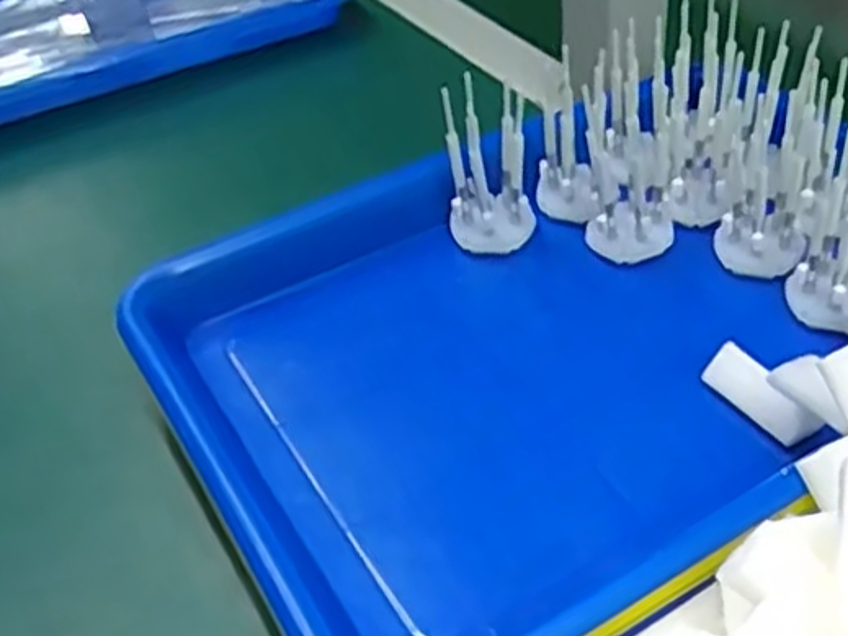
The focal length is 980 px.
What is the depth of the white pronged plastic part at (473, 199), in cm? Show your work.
Endpoints: (469, 72), (480, 255)
Actual span ~ 8.1 cm
Span in pixels = sqrt((480 - 469)**2 + (255 - 72)**2) = 183 px
Depth = focal length * actual span / span in pixels = 980 * 8.1 / 183 = 43.4 cm
